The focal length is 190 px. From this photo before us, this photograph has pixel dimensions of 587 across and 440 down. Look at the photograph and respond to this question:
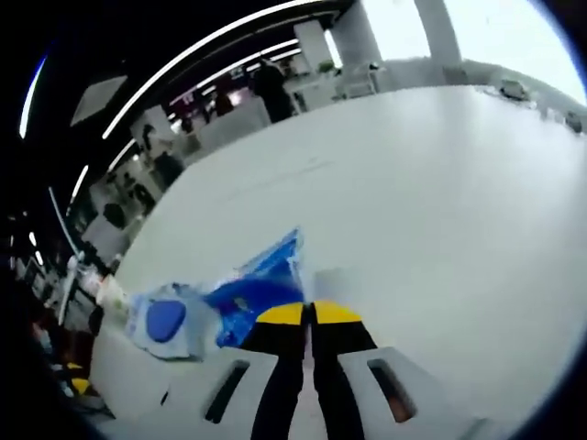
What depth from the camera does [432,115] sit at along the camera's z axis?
1.424 feet

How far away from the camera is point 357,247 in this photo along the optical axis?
0.220 metres

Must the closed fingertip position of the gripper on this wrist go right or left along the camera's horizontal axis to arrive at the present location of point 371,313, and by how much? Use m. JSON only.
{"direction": "right", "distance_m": 0.051}

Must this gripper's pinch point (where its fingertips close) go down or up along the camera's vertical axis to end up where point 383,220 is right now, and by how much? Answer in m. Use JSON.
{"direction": "up", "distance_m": 0.048}

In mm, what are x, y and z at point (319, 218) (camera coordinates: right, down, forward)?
(23, 6, 278)

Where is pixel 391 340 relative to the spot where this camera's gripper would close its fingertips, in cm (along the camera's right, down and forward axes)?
(6.4, 5.4, 0.3)

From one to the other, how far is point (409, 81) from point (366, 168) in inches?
128.31

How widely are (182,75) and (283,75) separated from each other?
229.2 centimetres

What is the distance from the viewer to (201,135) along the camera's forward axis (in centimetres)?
96.7

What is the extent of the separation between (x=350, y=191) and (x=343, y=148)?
0.164m

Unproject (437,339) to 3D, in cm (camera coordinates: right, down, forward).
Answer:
(11.5, 10.7, 11.1)

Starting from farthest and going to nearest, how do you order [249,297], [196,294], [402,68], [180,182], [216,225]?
[402,68] → [180,182] → [216,225] → [196,294] → [249,297]

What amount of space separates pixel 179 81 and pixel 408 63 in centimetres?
415.0

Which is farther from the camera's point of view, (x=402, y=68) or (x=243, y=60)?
(x=243, y=60)

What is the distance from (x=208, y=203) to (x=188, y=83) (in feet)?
12.678

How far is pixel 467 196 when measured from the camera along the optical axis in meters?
0.203

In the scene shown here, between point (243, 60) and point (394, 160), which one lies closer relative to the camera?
point (394, 160)

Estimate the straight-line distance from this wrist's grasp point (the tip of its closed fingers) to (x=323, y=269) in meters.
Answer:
0.087

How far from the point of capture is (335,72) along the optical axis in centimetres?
271.1

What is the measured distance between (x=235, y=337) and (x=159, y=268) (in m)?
0.321

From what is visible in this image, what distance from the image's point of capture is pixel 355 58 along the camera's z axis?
133.46 inches

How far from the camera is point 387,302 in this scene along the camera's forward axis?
0.159 meters

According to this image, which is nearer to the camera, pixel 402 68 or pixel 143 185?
pixel 402 68

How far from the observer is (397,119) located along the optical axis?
0.466 metres

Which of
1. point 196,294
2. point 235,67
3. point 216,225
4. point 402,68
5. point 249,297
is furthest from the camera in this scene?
point 235,67

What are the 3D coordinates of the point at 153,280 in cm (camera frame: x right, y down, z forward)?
(-31.9, 13.9, 30.6)

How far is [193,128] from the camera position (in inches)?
89.81
